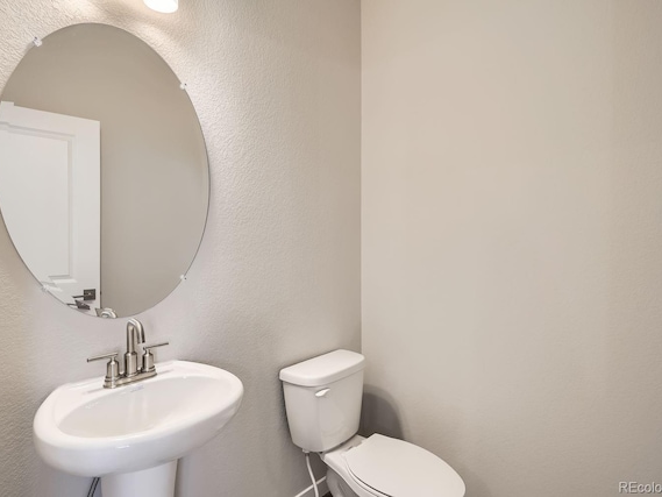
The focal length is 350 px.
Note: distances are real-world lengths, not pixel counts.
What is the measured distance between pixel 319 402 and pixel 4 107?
54.9 inches

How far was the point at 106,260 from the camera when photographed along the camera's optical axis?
1089 mm

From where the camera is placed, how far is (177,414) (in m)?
1.08

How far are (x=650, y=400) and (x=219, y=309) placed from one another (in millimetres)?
1556

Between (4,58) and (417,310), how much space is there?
1.73 m

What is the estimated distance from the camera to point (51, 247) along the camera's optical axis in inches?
38.3

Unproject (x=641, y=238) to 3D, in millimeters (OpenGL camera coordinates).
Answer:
(1074, 36, -1255)

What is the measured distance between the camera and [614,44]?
4.21 ft

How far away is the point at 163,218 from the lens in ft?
3.97

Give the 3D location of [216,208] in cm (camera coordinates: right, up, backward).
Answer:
(-44, 15, -133)

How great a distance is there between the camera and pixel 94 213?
1.06 meters

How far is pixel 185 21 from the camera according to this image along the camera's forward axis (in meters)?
1.23

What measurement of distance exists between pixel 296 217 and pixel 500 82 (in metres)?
1.04

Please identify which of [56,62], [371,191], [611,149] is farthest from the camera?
[371,191]

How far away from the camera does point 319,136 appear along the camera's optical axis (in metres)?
1.73

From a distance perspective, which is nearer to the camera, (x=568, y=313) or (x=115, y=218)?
(x=115, y=218)

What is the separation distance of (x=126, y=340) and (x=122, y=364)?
0.07 metres

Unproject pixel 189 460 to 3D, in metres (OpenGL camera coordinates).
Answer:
(-0.50, -0.75, -1.23)

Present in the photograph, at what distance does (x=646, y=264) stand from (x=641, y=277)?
0.05 meters

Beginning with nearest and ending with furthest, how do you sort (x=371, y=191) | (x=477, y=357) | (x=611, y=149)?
1. (x=611, y=149)
2. (x=477, y=357)
3. (x=371, y=191)

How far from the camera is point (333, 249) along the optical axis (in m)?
1.80

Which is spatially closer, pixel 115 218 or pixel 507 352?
pixel 115 218

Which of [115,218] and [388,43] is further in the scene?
[388,43]
